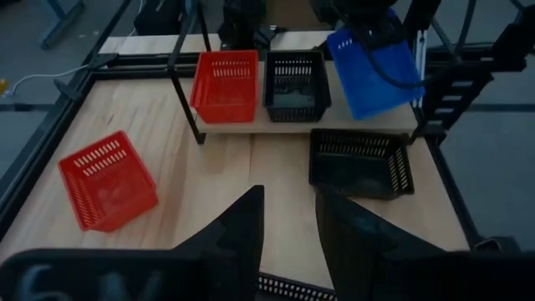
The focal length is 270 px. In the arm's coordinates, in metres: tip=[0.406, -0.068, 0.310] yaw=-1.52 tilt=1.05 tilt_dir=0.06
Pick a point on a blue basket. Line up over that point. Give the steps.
Blue basket: at (374, 96)
Going straight down, the gripper lands: below the image
Offset right in the image ~ 0.156 m
Offset up in the image ~ 0.300 m
Image right, in the arm's axes = (cos(yaw), sin(yaw)) = (cos(-1.52), sin(-1.52)) = (0.051, -0.999)
Image up, in the arm's axes = (-sin(yaw), cos(yaw)) = (0.999, 0.051)
Move = offset right * image right + offset up * image up = 0.156 * (0.051, -0.999) + 0.300 * (0.999, 0.051) = (0.308, -0.141) m
Target = tip + move = (0.406, -0.068) + (0.308, -0.141) = (0.714, -0.209) m
Length of the move = sqrt(0.308**2 + (-0.141)**2) = 0.339 m
Lined up to begin with (within 0.02 m)? 0.339 >= 0.02, so no
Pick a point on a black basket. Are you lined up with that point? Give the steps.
Black basket: at (359, 160)
Going straight down, the gripper lands: below the image
Offset right in the image ~ 0.145 m
Offset up in the image ~ 0.251 m
Image right, in the arm's axes = (cos(yaw), sin(yaw)) = (cos(-1.52), sin(-1.52)) = (0.051, -0.999)
Image up, in the arm's axes = (-sin(yaw), cos(yaw)) = (0.999, 0.051)
Move = offset right * image right + offset up * image up = 0.145 * (0.051, -0.999) + 0.251 * (0.999, 0.051) = (0.258, -0.132) m
Target = tip + move = (0.406, -0.068) + (0.258, -0.132) = (0.664, -0.200) m
Length of the move = sqrt(0.258**2 + (-0.132)**2) = 0.290 m
Lined up (within 0.02 m)? 0.290 >= 0.02, so no
